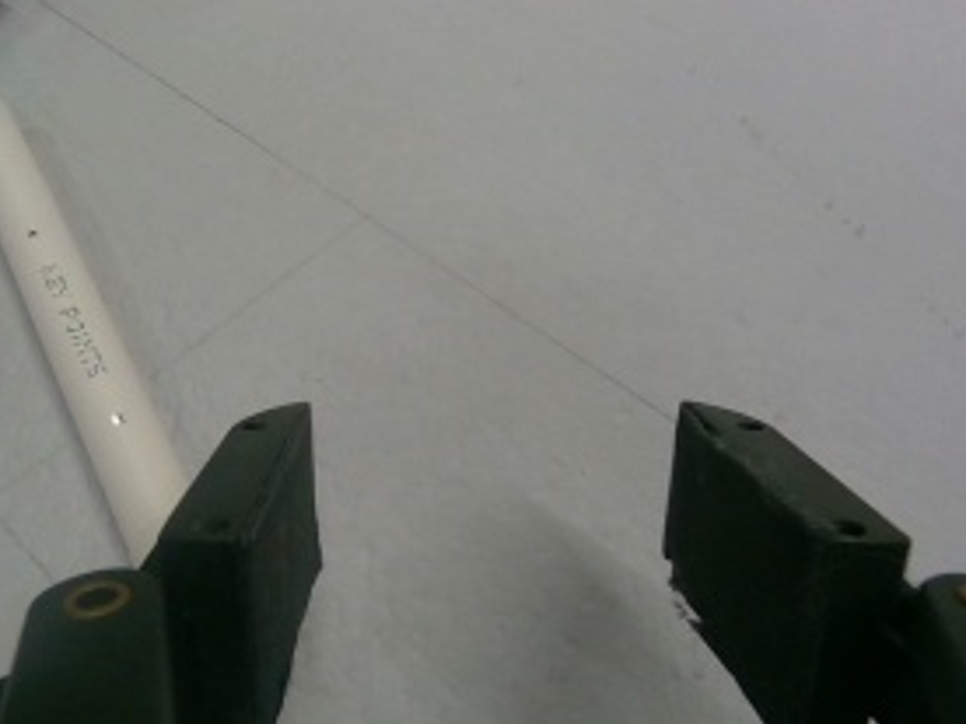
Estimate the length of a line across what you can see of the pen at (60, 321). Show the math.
Real size ≈ 1.3 cm
Edges: (35, 333), (102, 304)
Size in the image = √((102 − 35)² + (333 − 304)²) = 73 px
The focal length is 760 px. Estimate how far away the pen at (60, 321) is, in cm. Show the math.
Distance = focal length × real size / size in the image = 760 × 1.3 / 73 = 13.5 cm
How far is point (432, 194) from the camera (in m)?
0.170
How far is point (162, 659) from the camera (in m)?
0.059
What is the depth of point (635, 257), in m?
0.161
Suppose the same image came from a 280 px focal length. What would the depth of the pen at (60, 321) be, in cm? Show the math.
Distance = focal length × real size / size in the image = 280 × 1.3 / 73 = 5.0 cm
